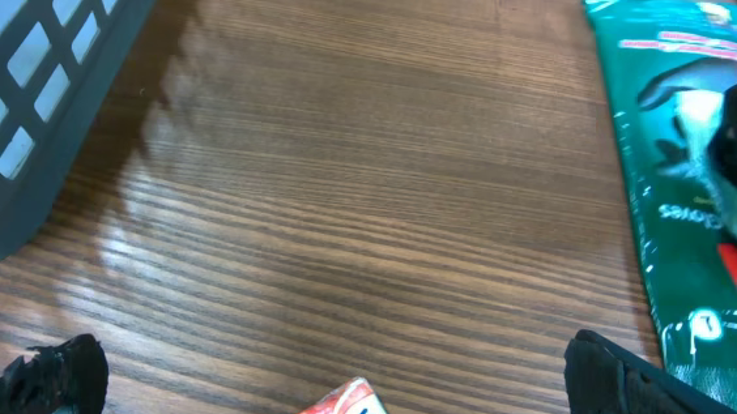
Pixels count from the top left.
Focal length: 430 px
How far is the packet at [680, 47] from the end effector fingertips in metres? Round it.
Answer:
Roughly 0.34 meters
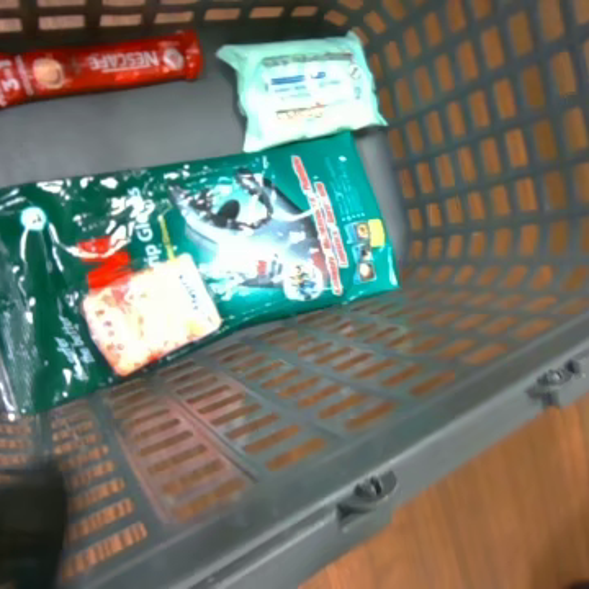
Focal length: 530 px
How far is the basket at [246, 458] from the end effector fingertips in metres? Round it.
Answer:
Roughly 0.12 meters
